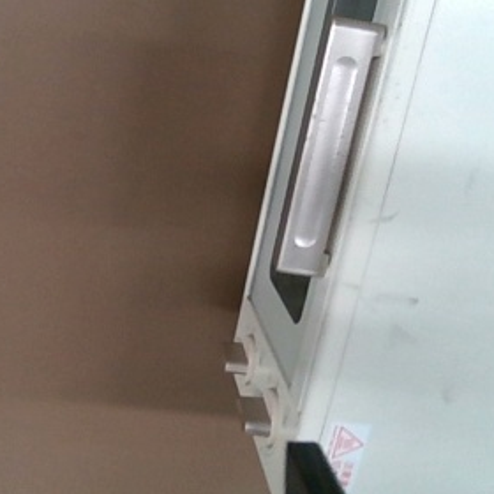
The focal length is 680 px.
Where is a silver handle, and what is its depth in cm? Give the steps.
Position in the image: (351, 43)
Edge pixels: (294, 271), (358, 22)
Apparent size = √((358 − 294)² + (271 − 22)²) = 257 px
Real size ≈ 13.0 cm
Depth = focal length × real size ÷ apparent size = 680 × 13.0 ÷ 257 = 34.4 cm
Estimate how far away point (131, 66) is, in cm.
51.1
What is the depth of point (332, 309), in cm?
35.1
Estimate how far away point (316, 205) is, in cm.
35.1
